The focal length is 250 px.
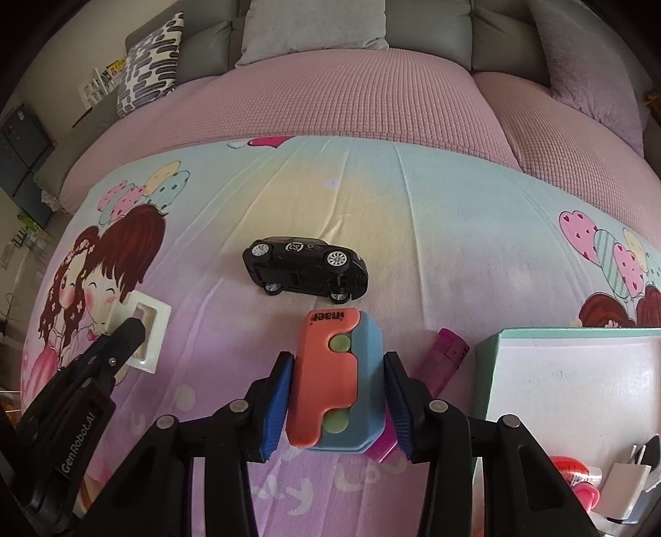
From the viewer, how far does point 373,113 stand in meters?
0.250

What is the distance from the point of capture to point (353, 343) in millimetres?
112

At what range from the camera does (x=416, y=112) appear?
24.6cm

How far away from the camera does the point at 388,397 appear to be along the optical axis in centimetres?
10.0

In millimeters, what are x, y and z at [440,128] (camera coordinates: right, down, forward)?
(123, -192, 235)

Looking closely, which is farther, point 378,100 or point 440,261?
point 378,100

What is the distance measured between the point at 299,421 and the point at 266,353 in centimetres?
6.1

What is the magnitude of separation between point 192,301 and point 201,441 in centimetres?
12.2

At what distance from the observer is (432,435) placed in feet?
0.220

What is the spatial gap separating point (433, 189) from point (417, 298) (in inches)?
3.66

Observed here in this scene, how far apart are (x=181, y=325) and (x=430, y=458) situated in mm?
170

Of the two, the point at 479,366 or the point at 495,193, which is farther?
the point at 495,193

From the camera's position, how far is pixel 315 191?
7.36 inches

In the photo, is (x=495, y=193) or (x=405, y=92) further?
(x=405, y=92)

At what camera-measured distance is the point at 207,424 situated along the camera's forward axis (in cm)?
7.1

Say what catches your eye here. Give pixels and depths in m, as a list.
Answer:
- magenta bar (448,351): 0.122 m
- box (492,355): 0.100 m
- sheet (413,227): 0.163 m
- toy car (306,267): 0.132 m
- clip (153,331): 0.134 m

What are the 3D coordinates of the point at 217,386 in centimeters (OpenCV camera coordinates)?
(-7.3, 5.9, 13.9)

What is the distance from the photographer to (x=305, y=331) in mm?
120
